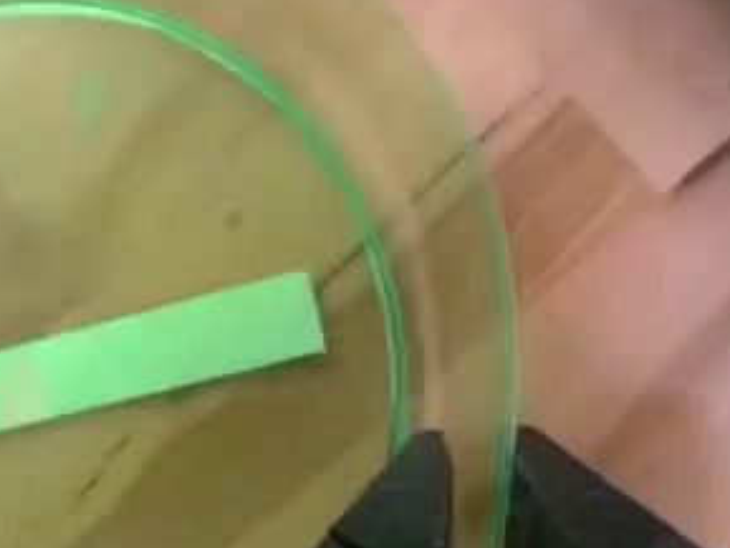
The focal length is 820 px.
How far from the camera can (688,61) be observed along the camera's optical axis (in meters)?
0.119

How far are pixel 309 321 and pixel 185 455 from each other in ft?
0.086

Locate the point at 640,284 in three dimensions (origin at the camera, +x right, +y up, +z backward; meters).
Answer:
(0.040, -0.002, -0.118)

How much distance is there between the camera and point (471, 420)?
0.111 m

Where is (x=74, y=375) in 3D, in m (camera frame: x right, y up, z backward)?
(-0.041, -0.015, -0.118)

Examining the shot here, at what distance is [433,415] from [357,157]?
0.037 meters

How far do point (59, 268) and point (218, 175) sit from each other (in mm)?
27

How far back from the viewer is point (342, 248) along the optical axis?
11.4 centimetres

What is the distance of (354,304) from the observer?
0.113 meters

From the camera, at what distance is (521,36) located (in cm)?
12.4

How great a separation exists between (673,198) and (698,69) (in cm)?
1.9

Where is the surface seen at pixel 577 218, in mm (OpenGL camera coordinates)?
(31, 8, -120)

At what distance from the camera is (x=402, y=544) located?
70 millimetres

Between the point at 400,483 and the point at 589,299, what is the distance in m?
0.049

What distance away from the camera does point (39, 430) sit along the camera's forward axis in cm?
11.8

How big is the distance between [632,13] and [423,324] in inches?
2.18

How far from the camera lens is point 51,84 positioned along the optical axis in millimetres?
123

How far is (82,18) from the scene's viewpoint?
12.3cm
